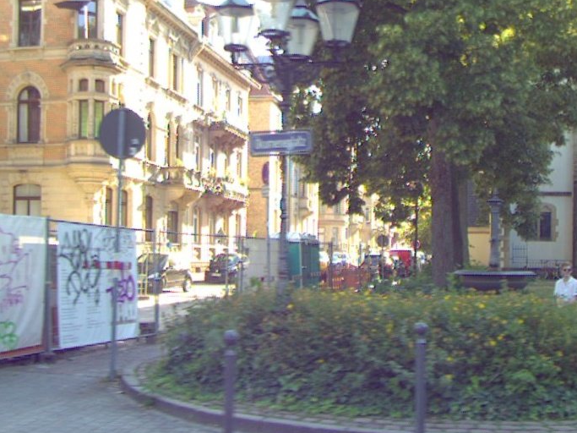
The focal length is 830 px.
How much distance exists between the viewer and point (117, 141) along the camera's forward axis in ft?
32.6

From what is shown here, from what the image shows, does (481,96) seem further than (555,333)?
Yes

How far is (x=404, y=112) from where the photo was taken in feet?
50.1

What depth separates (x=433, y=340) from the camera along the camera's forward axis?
807 cm

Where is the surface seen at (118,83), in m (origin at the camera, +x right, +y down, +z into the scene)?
(-7.76, -5.79, 37.73)

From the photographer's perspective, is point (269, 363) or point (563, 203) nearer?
point (269, 363)

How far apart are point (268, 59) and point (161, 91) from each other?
120 ft

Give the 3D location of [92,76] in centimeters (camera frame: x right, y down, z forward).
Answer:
(-818, -558, 3443)

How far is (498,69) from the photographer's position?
600 inches

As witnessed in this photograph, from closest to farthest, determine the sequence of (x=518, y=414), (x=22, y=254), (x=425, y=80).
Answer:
(x=518, y=414)
(x=22, y=254)
(x=425, y=80)

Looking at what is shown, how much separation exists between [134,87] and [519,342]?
112 feet

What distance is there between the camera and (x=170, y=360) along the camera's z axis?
950 centimetres

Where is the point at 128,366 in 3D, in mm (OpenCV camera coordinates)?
(-1993, 1790, 10176)

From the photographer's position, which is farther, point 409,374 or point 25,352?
point 25,352

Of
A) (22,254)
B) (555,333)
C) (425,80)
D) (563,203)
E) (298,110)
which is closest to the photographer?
(555,333)

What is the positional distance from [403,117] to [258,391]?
328 inches

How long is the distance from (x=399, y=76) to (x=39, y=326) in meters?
7.44

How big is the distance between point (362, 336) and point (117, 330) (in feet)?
21.8

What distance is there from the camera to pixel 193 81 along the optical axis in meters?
50.4

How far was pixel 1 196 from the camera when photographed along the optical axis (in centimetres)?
3575

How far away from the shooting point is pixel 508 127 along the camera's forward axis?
2241 cm

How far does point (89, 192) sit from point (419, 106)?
874 inches

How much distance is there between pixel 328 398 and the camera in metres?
7.59
